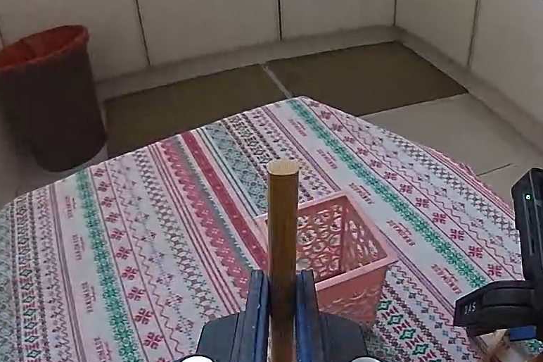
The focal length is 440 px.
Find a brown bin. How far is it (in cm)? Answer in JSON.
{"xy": [40, 78], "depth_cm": 81.4}
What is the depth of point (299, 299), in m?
0.110
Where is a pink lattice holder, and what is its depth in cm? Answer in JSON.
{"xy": [349, 256], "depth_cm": 35.5}
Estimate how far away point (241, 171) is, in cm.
51.3
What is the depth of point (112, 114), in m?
1.153
